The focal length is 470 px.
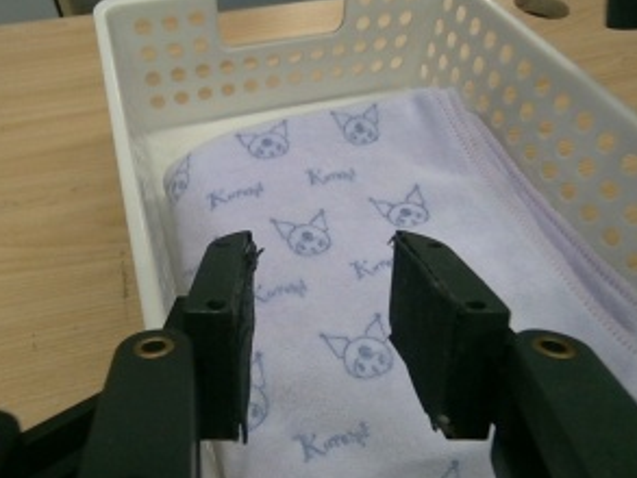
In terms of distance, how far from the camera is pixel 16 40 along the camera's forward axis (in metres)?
0.350

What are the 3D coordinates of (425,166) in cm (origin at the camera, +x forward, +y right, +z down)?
(25.8, 5.6, -3.9)

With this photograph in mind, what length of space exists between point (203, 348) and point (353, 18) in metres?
0.271

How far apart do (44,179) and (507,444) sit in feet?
0.906

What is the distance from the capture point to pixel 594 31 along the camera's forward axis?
16.92 inches

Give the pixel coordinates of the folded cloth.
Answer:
(379, 309)

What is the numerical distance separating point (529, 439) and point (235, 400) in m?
0.045

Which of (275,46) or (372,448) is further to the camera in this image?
(275,46)

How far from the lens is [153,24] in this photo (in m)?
0.250

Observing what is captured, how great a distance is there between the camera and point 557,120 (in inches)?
9.45

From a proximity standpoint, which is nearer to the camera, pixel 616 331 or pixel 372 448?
pixel 372 448

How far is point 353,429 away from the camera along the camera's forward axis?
0.171 m

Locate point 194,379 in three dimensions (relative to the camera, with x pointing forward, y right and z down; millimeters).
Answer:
(64, -17, 19)

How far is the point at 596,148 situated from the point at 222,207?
17.2 cm

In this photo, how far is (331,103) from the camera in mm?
329

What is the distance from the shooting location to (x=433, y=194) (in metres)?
0.247

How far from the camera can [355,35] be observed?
0.303 m

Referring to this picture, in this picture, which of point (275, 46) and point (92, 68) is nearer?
point (275, 46)
